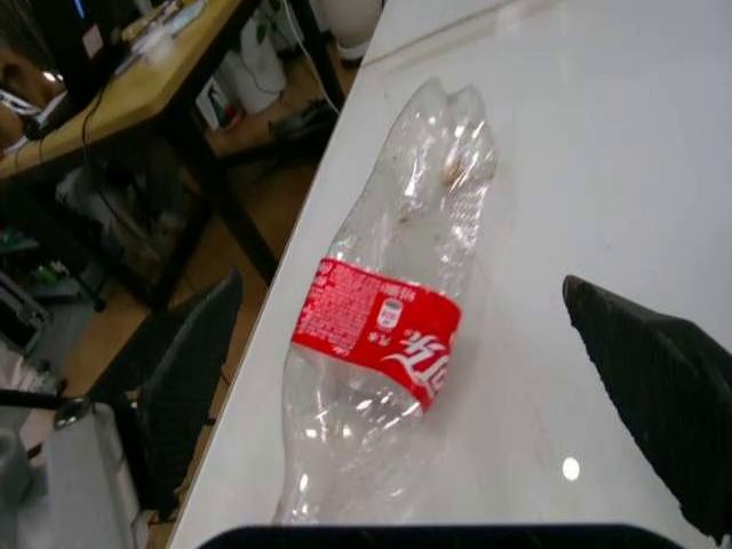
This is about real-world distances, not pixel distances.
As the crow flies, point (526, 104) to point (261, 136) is 224.4 cm.
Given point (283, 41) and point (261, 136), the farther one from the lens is point (283, 41).
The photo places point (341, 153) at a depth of 34.1 cm.
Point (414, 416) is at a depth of 18.8 cm.
